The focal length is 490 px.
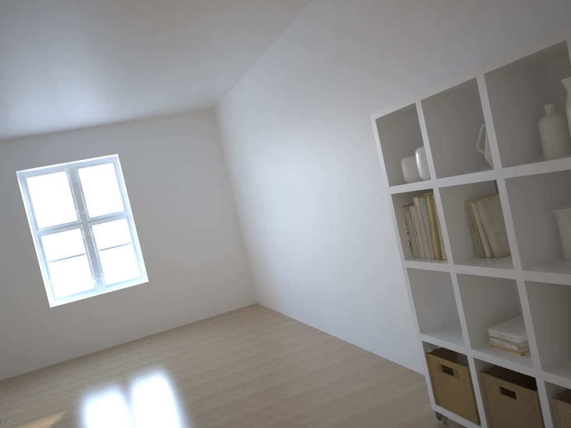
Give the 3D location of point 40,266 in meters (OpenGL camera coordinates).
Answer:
(-3.05, -0.55, -6.16)

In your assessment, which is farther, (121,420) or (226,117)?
(226,117)

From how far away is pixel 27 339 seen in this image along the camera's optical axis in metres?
5.98

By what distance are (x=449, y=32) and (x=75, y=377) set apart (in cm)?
493

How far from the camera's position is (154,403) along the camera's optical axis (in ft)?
13.2

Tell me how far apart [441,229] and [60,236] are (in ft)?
17.8

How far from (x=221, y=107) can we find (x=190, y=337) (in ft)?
9.68

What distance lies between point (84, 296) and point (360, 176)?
4.42 meters

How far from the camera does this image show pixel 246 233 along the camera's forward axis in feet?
22.1

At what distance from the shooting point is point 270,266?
6078 millimetres

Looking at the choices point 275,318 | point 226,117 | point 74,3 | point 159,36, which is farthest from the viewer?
point 226,117

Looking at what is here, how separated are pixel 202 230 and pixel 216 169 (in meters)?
0.87

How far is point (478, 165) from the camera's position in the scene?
2373mm

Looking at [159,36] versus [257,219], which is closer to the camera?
[159,36]

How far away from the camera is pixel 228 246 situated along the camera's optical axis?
22.6ft

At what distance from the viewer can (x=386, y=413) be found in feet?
9.82

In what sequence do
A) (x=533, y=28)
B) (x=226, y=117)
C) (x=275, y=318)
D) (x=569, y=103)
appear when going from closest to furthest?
(x=569, y=103) → (x=533, y=28) → (x=275, y=318) → (x=226, y=117)

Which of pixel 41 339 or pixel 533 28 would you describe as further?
pixel 41 339

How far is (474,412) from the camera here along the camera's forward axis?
2426 millimetres

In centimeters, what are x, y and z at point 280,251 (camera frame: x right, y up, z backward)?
(-6, -34, -561)

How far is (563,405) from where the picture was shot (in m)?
1.91

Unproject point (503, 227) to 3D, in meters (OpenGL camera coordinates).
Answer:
(1.00, -0.03, -2.26)

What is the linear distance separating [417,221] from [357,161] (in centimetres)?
112
